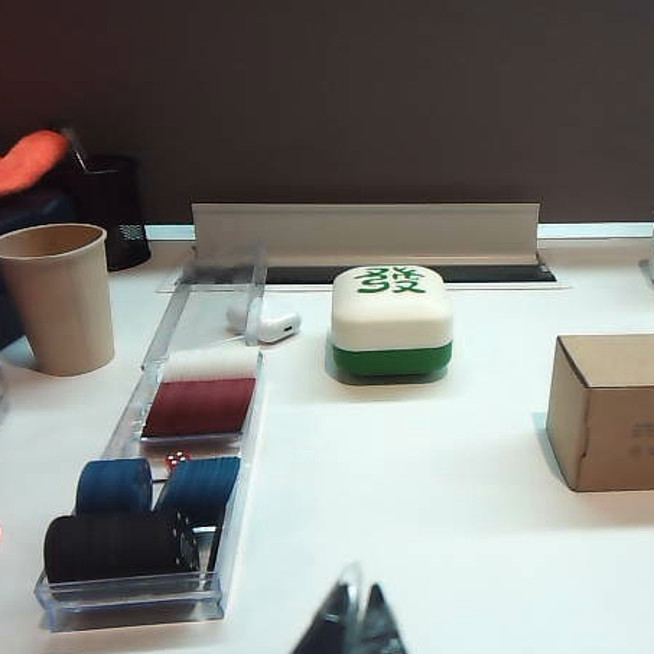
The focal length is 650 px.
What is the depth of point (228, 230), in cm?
70.0
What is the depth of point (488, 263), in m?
0.698
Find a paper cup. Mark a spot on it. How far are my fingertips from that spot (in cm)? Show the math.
Where the fingertips would meet: pixel (355, 611), depth ≈ 9.5 cm
Paper cup: pixel (52, 266), depth ≈ 43.8 cm
Ahead = object depth - fingertip depth = 43.8 - 9.5 = 34.3 cm
Right of the fingertips ≈ -23.5 cm
Down from the fingertips ≈ -9.3 cm
Distance = √(ahead² + right² + down²) = √(34.3² + (-23.5)² + (-9.3)²) = 42.6 cm
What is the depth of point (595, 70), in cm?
67.5
